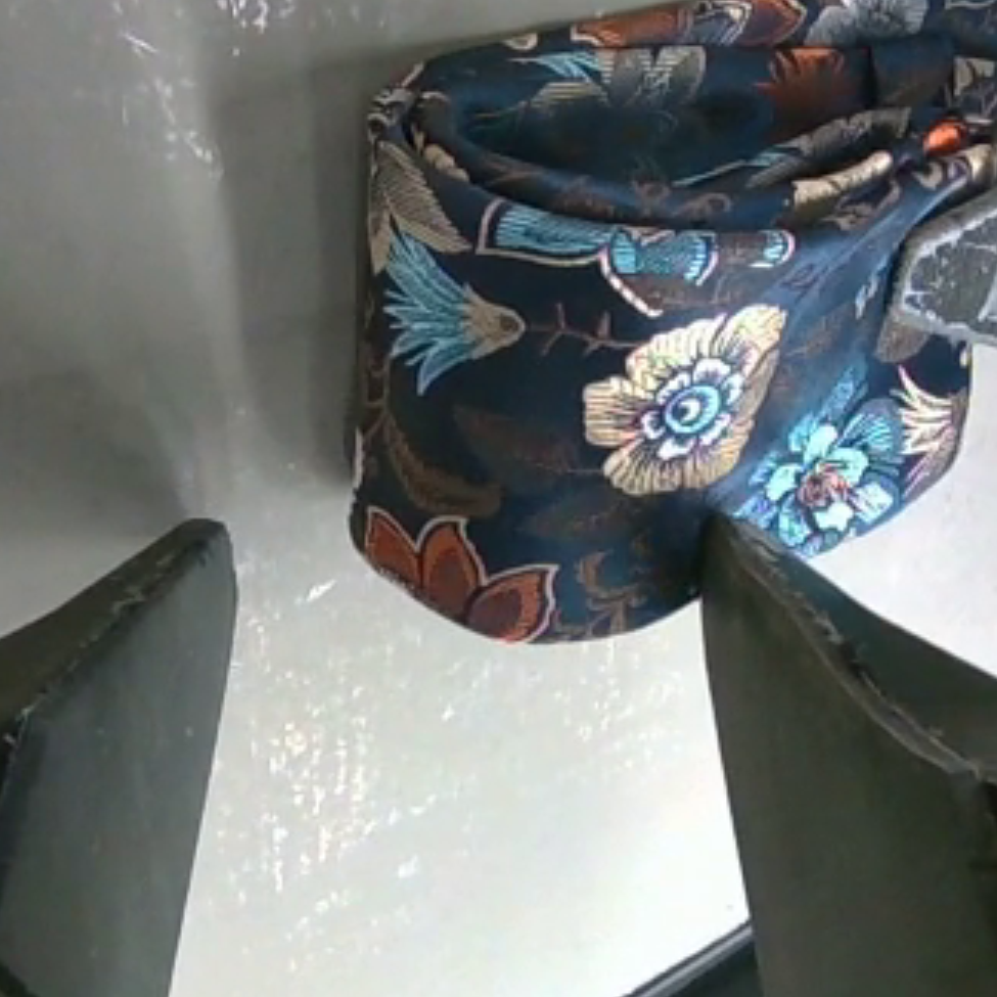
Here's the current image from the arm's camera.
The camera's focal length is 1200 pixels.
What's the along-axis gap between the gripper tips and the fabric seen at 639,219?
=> 0.016 m ahead.
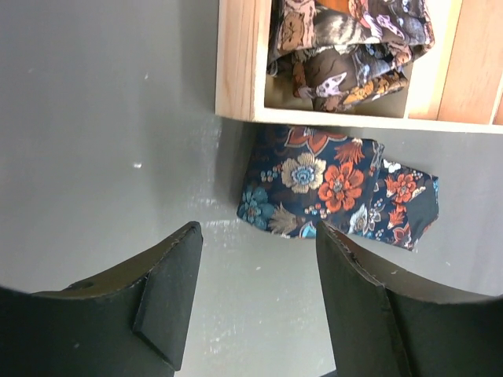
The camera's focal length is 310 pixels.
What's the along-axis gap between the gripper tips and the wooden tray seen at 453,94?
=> 0.163 m ahead.
